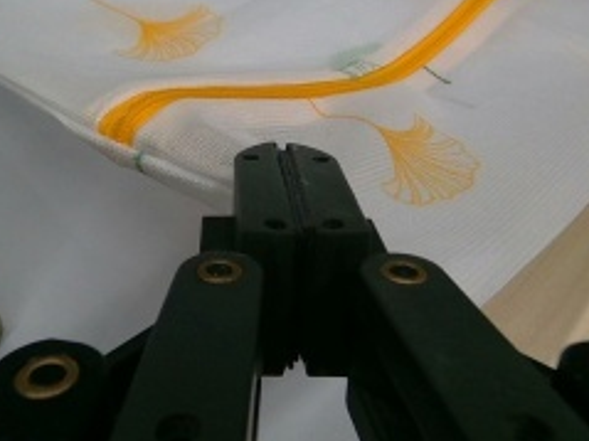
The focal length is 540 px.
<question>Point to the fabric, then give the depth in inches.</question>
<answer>(467, 43), 9.5 inches</answer>
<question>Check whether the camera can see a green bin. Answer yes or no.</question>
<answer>No</answer>
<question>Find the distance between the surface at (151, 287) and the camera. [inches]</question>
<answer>I'd say 6.3 inches.</answer>
